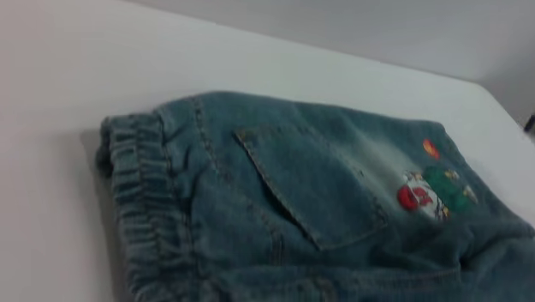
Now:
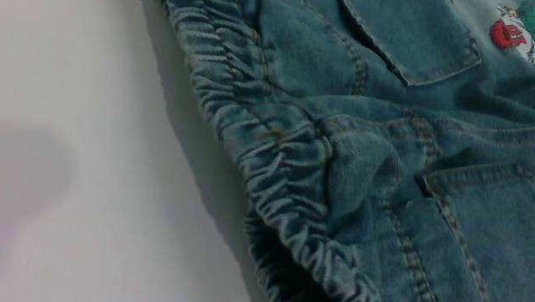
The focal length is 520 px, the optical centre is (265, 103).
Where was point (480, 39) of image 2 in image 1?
[388, 204]
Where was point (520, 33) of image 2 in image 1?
[426, 194]
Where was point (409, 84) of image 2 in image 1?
[321, 249]
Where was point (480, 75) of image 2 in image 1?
[387, 236]
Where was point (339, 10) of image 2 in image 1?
[263, 190]
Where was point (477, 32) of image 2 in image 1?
[385, 197]
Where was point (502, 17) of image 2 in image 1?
[409, 181]
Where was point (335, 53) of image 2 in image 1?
[254, 228]
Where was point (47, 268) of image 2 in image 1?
out of view
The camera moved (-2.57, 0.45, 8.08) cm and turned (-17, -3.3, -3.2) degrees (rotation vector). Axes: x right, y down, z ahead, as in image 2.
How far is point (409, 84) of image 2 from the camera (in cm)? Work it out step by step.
In image 1: (321, 249)
Lens distortion: small
Without the rotation = (321, 249) rotated by (17, 3.3, 3.2) degrees = (345, 95)
Disparity in x = 345 - 409 = -64 px
Pixels from centre = 345 - 265 = 80 px
Depth = (focal length * move right - pixels from centre * move ahead) / disparity = (520 * (-2.57) - 80 * 8.08) / (-64) = (-1336.4 - 646.4) / (-64) = -1982.8 / (-64) = 31.0 cm
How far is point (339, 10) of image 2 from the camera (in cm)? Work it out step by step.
In image 1: (263, 190)
Lens distortion: small
Without the rotation = (263, 190) rotated by (17, 3.3, 3.2) degrees = (293, 35)
Disparity in x = 293 - 339 = -46 px
Pixels from centre = 293 - 265 = 28 px
Depth = (focal length * move right - pixels from centre * move ahead) / disparity = (520 * (-2.57) - 28 * 8.08) / (-46) = (-1336.4 - 226.24) / (-46) = -1562.64 / (-46) = 34.0 cm
